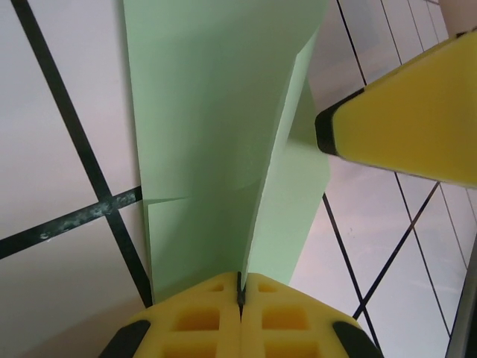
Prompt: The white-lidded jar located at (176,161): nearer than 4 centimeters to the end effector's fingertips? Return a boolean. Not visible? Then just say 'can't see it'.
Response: can't see it

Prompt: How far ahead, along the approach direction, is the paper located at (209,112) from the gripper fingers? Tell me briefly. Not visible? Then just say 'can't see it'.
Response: 4.0 centimeters or so.

